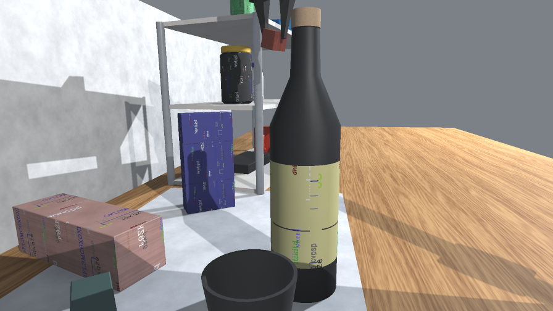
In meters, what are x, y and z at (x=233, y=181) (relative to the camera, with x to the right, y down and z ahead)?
(-0.083, 0.051, 0.632)

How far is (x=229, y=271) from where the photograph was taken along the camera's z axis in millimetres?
293

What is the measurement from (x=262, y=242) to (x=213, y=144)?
0.212 meters

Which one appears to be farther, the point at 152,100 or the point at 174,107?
the point at 152,100

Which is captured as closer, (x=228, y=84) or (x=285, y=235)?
(x=285, y=235)

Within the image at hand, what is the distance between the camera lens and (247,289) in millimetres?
300

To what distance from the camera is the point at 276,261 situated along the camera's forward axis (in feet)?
0.959

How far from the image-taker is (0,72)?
0.663 metres

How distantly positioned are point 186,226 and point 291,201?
28.5 cm

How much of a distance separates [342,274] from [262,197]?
0.322 m

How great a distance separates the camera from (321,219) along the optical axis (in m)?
0.334

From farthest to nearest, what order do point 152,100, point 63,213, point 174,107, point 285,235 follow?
1. point 152,100
2. point 174,107
3. point 63,213
4. point 285,235

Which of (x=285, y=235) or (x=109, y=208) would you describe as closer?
(x=285, y=235)

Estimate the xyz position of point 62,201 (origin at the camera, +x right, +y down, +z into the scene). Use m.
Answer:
(-0.310, 0.067, 0.474)

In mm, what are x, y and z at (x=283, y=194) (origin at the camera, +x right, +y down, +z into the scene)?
(7, 40, 334)

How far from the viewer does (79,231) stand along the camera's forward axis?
0.387 metres

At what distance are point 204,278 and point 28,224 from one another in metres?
0.337

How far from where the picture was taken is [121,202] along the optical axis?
676 mm

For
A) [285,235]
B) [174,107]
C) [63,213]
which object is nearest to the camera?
[285,235]

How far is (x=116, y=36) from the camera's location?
3.315 ft

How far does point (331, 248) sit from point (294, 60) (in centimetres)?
20.0

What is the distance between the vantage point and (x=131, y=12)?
3.555 feet

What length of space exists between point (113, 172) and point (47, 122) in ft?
0.900
